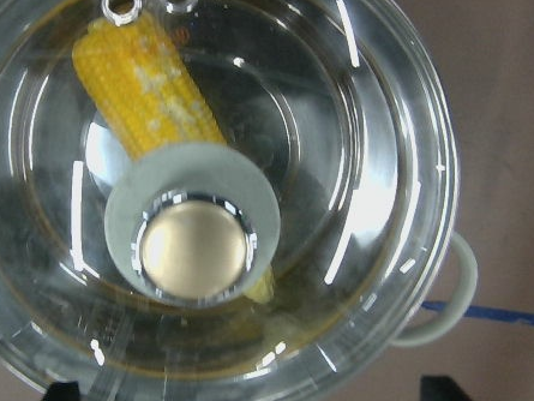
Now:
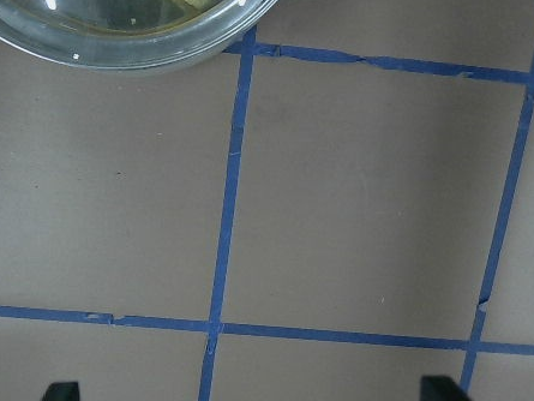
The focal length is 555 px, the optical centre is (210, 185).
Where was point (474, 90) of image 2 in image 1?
[531, 337]
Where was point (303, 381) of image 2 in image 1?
out of view
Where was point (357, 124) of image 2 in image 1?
[406, 364]
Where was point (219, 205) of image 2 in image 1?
out of view
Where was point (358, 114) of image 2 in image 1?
[408, 355]
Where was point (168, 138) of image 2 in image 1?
hidden
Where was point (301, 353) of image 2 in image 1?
out of view
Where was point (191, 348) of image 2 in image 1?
out of view
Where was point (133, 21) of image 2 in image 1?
hidden
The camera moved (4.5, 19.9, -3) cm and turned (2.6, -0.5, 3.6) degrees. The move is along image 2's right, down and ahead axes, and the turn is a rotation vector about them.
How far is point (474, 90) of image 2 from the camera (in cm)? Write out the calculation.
Same point in image 1: (531, 337)
Lens distortion: small
With the camera's turn undone = (531, 337) rotated by (-2.6, 0.5, -3.6) degrees = (552, 344)
Shift in y = 344 − 90 = 254 px
Pixels from centre = 344 − 185 = 159 px
Depth = (focal length × move down − pixels from centre × move ahead) ÷ shift = (555 × 19.9 − 159 × (-3)) ÷ 254 = (11044.5 − (-477)) ÷ 254 = 11521.5 ÷ 254 = 45.4 cm
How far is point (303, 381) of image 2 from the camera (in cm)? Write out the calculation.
Same point in image 1: out of view, so can't triangulate
Depth by eye ≈ 50.2 cm
